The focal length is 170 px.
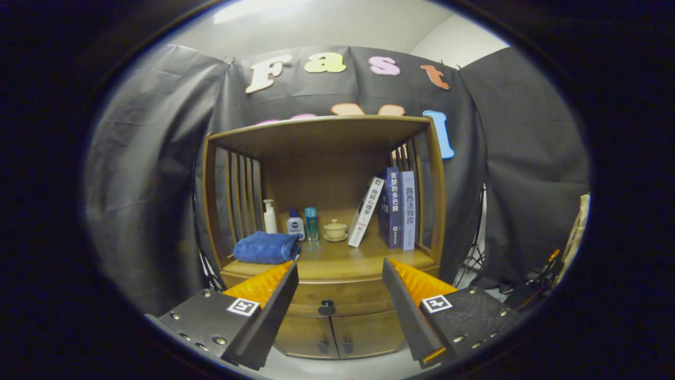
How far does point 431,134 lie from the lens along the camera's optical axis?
1.116 feet

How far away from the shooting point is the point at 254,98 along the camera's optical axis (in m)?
0.68

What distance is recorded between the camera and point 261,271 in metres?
0.35

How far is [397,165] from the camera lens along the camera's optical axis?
22.42 inches

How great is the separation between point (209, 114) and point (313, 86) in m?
0.58

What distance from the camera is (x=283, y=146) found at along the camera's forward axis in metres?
0.49

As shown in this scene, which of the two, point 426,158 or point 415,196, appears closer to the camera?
point 415,196

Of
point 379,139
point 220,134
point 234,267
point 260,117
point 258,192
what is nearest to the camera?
point 220,134

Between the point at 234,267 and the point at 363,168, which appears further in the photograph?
the point at 363,168

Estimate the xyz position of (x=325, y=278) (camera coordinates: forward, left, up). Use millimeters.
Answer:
(334, 34, -201)

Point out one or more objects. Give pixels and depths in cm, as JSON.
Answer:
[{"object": "saucer", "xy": [337, 240], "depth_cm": 57.1}, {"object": "top board", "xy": [321, 131], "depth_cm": 39.0}, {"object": "white pump bottle", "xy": [269, 216], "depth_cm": 58.1}, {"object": "closed drawer", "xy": [340, 299], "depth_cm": 32.1}, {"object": "folded blue towel", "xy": [266, 246], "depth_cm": 39.5}]

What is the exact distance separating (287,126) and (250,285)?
352mm

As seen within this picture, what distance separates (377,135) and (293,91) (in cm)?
58.7

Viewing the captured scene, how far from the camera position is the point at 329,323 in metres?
0.31

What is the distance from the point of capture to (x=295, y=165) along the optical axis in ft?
2.17

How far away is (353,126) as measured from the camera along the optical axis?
370mm

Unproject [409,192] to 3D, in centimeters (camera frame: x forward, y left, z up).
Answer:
(43.5, -18.1, 1.2)

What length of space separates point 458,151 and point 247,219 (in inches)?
40.50
